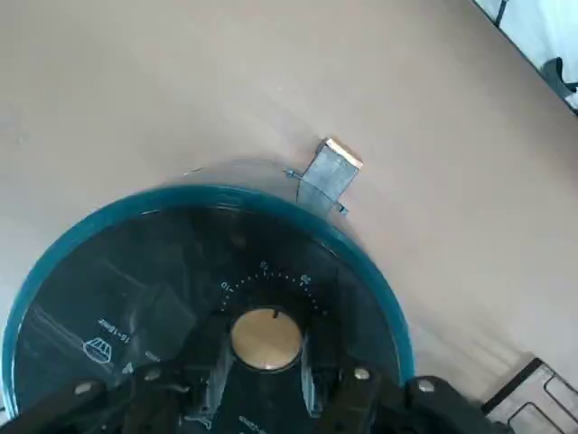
For this photo, is the knob @ column 266, row 339 or the surface at column 551, row 42 closer to the camera?
the knob @ column 266, row 339
what is distance of the surface at column 291, row 206 to the camera
Report lengths in cm. Round it.
16 centimeters
i need the depth for the surface at column 278, row 332
Report lengths in cm. Round it.
15 centimeters
